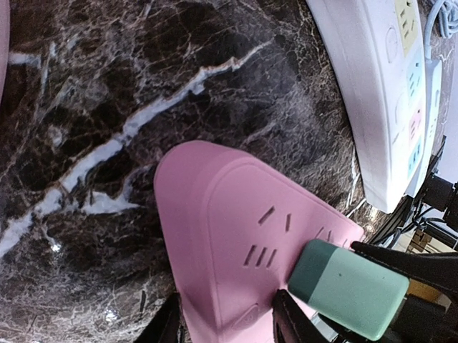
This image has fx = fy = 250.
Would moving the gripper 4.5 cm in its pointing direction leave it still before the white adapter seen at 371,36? No
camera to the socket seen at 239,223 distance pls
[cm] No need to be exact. About 7 cm
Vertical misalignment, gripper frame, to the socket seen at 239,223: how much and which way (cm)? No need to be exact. 5 cm up
